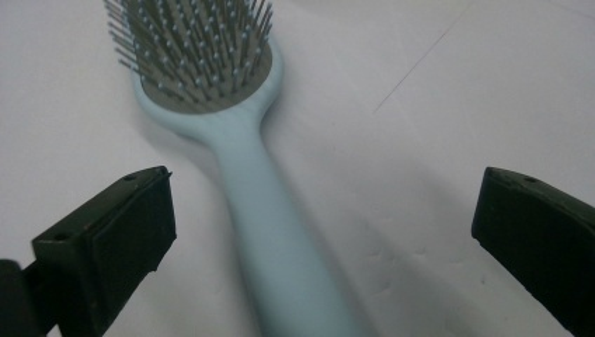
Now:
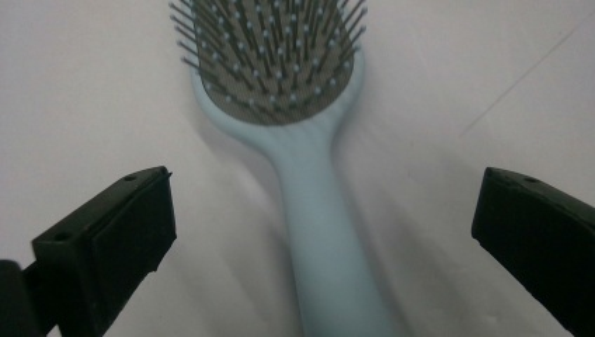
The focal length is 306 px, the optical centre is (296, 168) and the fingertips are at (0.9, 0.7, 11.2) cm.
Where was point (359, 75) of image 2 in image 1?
[277, 66]
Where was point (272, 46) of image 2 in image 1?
[196, 41]
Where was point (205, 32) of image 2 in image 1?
[138, 37]
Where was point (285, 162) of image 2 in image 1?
[223, 147]
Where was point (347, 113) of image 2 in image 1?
[271, 99]
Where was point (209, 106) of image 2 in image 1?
[149, 104]
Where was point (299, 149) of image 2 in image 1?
[233, 133]
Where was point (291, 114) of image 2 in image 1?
[221, 102]
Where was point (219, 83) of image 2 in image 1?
[154, 78]
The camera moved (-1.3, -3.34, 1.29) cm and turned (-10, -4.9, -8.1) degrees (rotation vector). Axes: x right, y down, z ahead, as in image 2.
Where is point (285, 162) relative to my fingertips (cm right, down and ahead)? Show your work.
In image 1: (223, 147)
Lens distortion: small
Corrected for the turn = (223, 147) rotated by (10, 4.9, 8.1) degrees = (256, 85)
Disparity in y = 85 − 162 = -77 px
Pixels from centre = 85 − 168 = -83 px
Depth = (focal length × move down − pixels from centre × move ahead) / disparity = (306 × (-3.34) − (-83) × 1.29) / (-77) = (-1022.04 − (-107.07)) / (-77) = -914.97 / (-77) = 11.9 cm
Right of the camera = (x − centre x) × depth / focal length = (285 − 296) × 11.9 / 306 = -0.4 cm
Down from the camera = (y − centre y) × depth / focal length = (162 − 168) × 11.9 / 306 = -0.2 cm
Offset = (right, down, depth) − fingertips = (-0.4, -0.2, 11.9) − (0.9, 0.7, 11.2) = (-1.3, -0.9, 0.7) cm
Is that point where the fingertips would close? maybe
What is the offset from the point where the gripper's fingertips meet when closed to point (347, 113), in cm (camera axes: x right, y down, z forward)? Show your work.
In image 1: (271, 99)
Lens distortion: small
Corrected for the turn = (271, 99) rotated by (10, 4.9, 8.1) degrees = (311, 39)
Disparity in y = 39 − 113 = -74 px
Pixels from centre = 39 − 168 = -129 px
Depth = (focal length × move down − pixels from centre × move ahead) / disparity = (306 × (-3.34) − (-129) × 1.29) / (-74) = (-1022.04 − (-166.41)) / (-74) = -855.63 / (-74) = 11.6 cm
Right of the camera = (x − centre x) × depth / focal length = (347 − 296) × 11.6 / 306 = 1.9 cm
Down from the camera = (y − centre y) × depth / focal length = (113 − 168) × 11.6 / 306 = -2.1 cm
Offset = (right, down, depth) − fingertips = (1.9, -2.1, 11.6) − (0.9, 0.7, 11.2) = (1.0, -2.8, 0.4) cm
Is that point where the fingertips would close? no
